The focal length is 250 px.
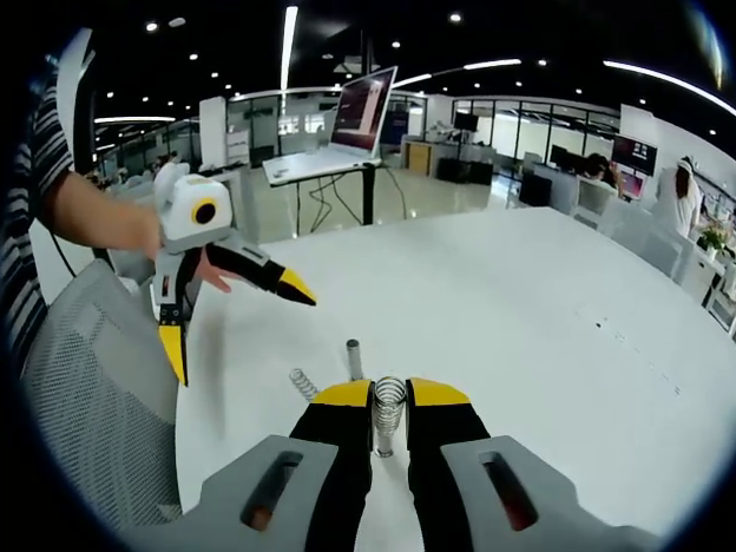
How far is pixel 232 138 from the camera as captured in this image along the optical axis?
12.617 ft

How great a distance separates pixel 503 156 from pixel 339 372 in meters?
5.669

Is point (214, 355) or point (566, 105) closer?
point (214, 355)

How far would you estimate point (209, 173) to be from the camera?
1561 mm

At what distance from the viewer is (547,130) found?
10.819 feet

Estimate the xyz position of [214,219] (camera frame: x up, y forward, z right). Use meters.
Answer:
(0.052, 0.202, -0.148)

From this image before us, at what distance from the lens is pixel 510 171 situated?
4.298m

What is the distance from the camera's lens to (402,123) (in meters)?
4.772

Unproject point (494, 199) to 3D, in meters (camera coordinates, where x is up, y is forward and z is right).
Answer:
(1.236, 3.548, 2.044)

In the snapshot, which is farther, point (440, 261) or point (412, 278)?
point (440, 261)

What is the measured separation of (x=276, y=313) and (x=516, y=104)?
19.186 ft

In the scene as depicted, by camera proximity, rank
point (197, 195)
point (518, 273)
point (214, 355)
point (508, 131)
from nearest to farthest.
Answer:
point (197, 195)
point (214, 355)
point (518, 273)
point (508, 131)

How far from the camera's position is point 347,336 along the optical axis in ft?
0.984

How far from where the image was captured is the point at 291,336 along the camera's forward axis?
0.983 feet

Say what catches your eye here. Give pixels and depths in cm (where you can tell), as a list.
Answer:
- loose spring (303, 383): 23.8 cm
- stand (368, 196): 83.8 cm
- mesh chair (94, 395)

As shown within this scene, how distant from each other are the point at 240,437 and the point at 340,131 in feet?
2.638

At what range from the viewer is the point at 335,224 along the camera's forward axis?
240.7 cm

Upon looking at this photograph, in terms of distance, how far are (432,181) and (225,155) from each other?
412.0 cm
